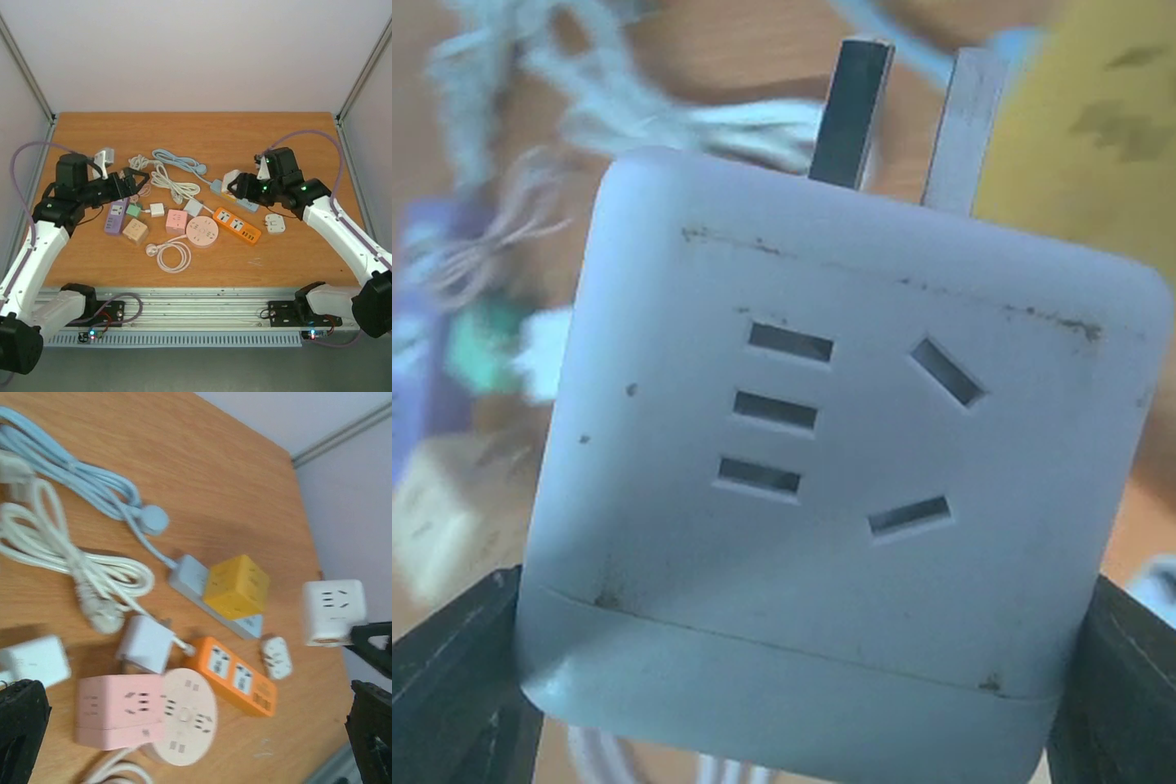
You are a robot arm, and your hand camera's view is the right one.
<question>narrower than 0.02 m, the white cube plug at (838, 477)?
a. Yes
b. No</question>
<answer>b</answer>
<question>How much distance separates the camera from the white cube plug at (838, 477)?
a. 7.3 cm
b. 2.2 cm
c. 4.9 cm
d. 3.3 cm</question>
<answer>a</answer>
